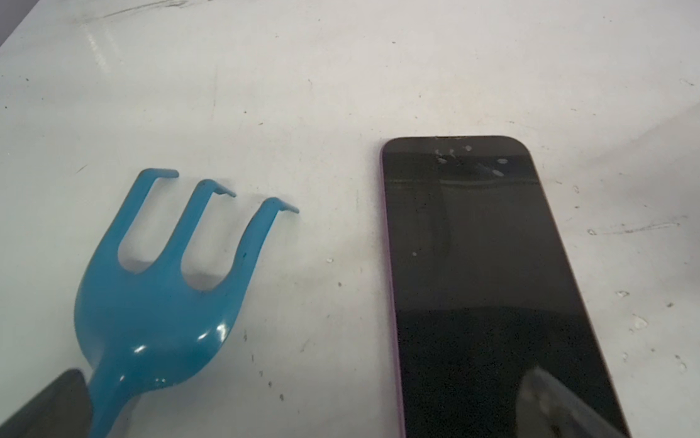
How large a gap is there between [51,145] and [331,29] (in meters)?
0.186

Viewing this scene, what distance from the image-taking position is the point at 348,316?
0.178m

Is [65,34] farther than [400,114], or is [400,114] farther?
[65,34]

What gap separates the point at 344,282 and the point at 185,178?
3.80 inches

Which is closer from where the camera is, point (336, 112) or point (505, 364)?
point (505, 364)

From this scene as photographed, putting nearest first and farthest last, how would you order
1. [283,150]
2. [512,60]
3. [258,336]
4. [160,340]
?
[160,340] < [258,336] < [283,150] < [512,60]

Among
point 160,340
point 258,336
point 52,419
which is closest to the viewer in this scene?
point 52,419

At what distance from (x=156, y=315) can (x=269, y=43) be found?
18.7 cm

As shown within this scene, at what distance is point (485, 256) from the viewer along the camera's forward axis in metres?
0.183

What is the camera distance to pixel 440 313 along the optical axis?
0.171 metres

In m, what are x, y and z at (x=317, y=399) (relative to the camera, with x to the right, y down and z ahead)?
(-0.013, 0.059, 0.161)

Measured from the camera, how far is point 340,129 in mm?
230

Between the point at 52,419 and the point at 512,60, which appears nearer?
the point at 52,419

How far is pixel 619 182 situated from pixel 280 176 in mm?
163

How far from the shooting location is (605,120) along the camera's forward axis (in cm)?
23.7

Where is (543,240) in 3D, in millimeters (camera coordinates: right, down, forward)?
(79, 6, 187)

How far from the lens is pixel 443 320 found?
6.70 inches

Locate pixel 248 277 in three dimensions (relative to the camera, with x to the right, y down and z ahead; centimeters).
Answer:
(-3.8, 1.9, 15.9)

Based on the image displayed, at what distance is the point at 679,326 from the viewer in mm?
180

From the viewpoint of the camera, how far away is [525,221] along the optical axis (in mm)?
191

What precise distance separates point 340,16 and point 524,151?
6.25 inches

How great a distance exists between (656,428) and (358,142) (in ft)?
0.505

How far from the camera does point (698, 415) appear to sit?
0.164 metres
